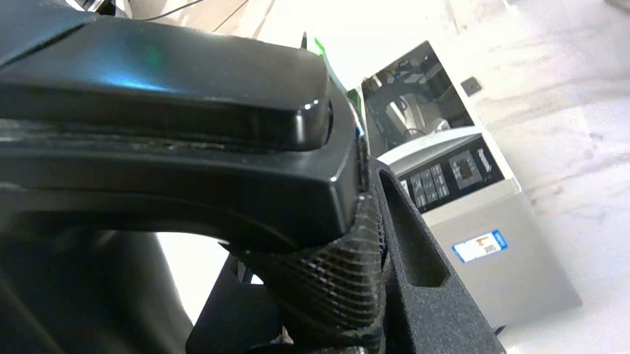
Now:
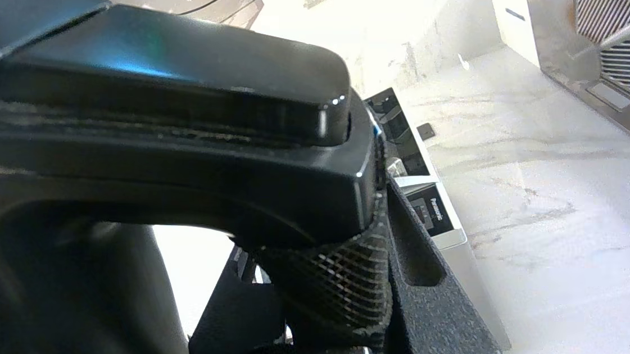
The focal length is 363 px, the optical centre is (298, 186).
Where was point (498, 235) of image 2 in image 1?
[560, 187]
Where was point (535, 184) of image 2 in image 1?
[601, 128]
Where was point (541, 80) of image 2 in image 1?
[604, 10]
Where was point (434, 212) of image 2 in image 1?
[482, 163]
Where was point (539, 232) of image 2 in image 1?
[608, 179]
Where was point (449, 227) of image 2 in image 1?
[500, 178]
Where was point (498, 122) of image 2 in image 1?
[553, 65]
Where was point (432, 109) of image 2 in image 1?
[476, 61]
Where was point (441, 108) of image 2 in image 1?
[486, 59]
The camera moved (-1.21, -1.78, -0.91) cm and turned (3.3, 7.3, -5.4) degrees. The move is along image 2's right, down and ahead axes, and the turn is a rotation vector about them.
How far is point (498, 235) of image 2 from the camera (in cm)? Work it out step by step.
Match in image 1: (560, 187)
Lens distortion: small
With the camera's turn undone = (560, 187) rotated by (-3.3, -7.3, 5.4) degrees = (494, 228)
Shift in y = 228 - 235 = -7 px, too small to triangulate
Depth ≈ 82.7 cm
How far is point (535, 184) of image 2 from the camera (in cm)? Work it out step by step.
Match in image 1: (601, 128)
Lens distortion: small
With the camera's turn undone = (601, 128) rotated by (-3.3, -7.3, 5.4) degrees = (531, 177)
Shift in y = 177 - 184 = -7 px, too small to triangulate
Depth ≈ 86.9 cm
